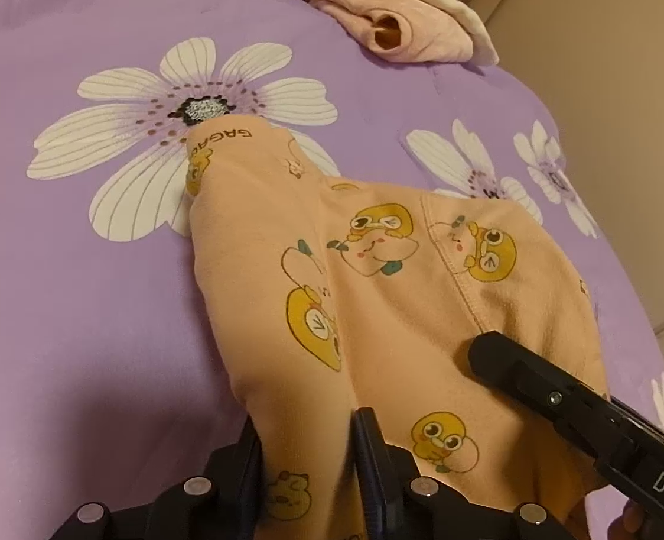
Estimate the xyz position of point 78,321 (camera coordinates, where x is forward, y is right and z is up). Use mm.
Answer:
(128, -108, -18)

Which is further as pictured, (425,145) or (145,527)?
(425,145)

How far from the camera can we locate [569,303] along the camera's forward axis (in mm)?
133

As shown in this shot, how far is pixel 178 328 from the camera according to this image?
0.479 feet

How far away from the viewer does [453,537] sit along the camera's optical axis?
56mm

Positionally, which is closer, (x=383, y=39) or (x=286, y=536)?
(x=286, y=536)

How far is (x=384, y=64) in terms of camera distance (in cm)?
39.1

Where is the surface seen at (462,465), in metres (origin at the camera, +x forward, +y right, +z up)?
(0.117, 0.050, -0.071)

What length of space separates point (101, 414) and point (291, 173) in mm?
128

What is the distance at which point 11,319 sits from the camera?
0.114 meters

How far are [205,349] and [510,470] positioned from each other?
13.6 cm

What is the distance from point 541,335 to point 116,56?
0.381 metres

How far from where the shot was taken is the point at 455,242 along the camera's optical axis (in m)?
0.173

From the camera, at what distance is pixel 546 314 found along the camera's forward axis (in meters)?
0.131

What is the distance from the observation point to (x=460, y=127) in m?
0.400

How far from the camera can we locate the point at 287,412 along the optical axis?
0.299ft

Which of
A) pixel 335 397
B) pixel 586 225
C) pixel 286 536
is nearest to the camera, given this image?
pixel 286 536

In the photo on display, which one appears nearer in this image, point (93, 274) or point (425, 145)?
point (93, 274)

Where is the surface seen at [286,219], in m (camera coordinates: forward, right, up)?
(0.134, -0.017, 0.019)

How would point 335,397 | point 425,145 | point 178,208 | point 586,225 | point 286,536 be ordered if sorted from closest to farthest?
point 286,536 → point 335,397 → point 178,208 → point 425,145 → point 586,225

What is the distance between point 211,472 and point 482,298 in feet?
0.414

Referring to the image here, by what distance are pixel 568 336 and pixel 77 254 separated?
0.738 feet

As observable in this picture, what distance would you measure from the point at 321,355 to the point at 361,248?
75 millimetres
